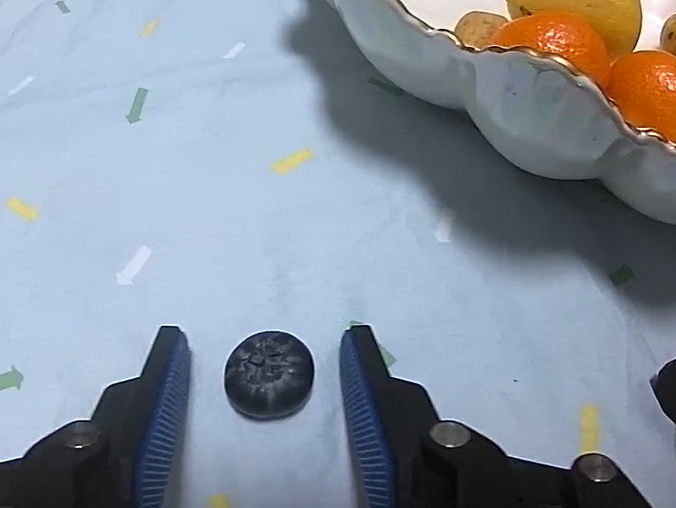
**I need the actual distance from the dark blueberry near (268, 375) to the light blue cloth near (188, 163), not the on-screen one. In cm, please. Leave out the unit.**
8.0

**Estimate the dark blueberry's real width, not how big it looks in the image. In cm, please. Leave out the unit.**
2.1

**Of the light blue cloth and the dark blueberry, which one is farther from the camera?**
light blue cloth

